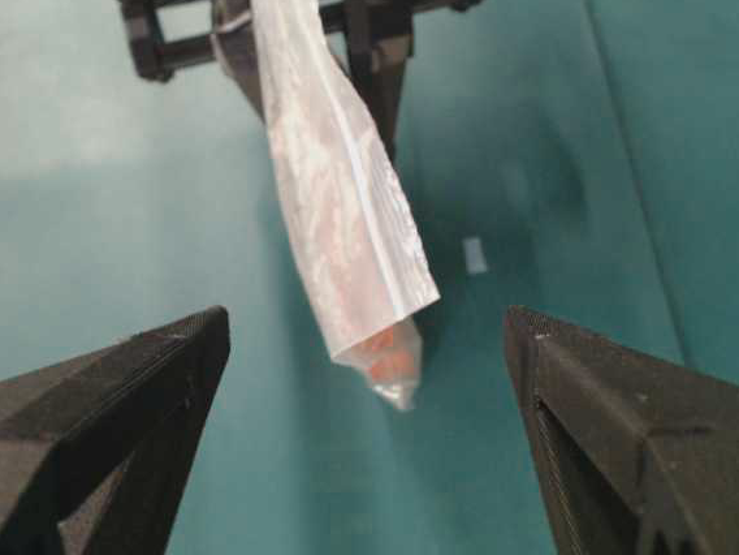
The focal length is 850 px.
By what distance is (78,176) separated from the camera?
454 millimetres

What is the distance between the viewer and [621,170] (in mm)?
425

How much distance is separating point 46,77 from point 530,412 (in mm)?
421

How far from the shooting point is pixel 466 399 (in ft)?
1.291

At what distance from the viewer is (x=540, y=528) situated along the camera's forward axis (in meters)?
0.371

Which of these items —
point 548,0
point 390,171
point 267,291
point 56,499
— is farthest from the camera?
point 548,0

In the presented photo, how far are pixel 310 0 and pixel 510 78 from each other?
215 millimetres

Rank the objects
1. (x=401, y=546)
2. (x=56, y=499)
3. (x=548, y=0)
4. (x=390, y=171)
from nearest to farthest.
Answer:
(x=56, y=499) → (x=390, y=171) → (x=401, y=546) → (x=548, y=0)

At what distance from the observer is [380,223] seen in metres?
0.219

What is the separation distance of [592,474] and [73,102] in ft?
1.374

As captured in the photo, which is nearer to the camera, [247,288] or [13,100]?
[247,288]

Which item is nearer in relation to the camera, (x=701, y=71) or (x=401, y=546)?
(x=401, y=546)

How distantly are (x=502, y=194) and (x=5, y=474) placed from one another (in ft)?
1.195

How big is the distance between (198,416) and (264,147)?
1.059 feet

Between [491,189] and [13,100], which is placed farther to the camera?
[13,100]

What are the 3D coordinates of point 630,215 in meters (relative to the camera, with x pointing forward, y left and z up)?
(0.417, -0.128, 0.030)

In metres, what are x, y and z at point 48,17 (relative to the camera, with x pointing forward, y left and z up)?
(0.491, 0.185, 0.150)

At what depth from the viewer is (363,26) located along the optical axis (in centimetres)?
33.2

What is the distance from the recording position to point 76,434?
3.75 inches

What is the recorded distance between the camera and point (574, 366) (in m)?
0.112

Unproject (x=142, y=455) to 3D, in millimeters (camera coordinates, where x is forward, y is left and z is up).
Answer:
(128, 35, -27)

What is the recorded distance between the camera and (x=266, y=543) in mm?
380

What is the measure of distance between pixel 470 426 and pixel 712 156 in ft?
0.599
